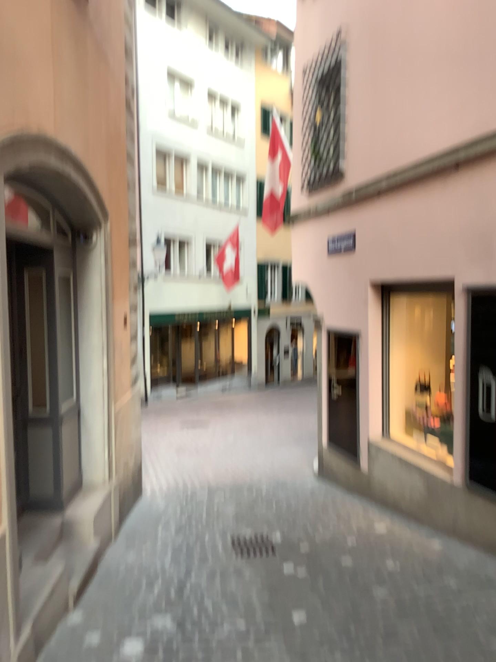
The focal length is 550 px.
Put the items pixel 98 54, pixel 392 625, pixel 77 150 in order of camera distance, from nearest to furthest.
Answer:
1. pixel 392 625
2. pixel 77 150
3. pixel 98 54

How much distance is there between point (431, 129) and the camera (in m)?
4.61

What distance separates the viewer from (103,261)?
4898 mm

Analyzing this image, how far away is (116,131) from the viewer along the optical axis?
4945mm

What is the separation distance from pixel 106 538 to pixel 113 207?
113 inches

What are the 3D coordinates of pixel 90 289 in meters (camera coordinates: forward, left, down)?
(4.95, 1.43, -0.36)

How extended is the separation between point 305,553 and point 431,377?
74.1 inches

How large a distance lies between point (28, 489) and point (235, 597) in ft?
5.97

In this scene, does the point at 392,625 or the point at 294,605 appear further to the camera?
the point at 294,605

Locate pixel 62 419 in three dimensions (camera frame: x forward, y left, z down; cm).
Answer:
(439, 150, 72)

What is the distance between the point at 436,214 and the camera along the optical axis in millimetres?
4691

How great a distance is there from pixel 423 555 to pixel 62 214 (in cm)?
402

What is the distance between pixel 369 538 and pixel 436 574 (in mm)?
911

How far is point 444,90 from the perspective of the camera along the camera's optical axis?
14.8 ft

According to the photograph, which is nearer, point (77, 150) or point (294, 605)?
point (294, 605)

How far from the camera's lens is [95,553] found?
4.35 metres

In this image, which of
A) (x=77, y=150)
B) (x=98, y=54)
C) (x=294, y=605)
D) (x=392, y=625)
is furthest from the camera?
(x=98, y=54)

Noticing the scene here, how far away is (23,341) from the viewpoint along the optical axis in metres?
4.32

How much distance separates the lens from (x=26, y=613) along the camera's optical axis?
2953 mm

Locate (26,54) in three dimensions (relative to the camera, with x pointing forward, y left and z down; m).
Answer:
(2.92, 1.19, -1.46)

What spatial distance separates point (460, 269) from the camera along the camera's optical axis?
14.9 feet

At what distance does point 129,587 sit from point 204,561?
2.40 ft
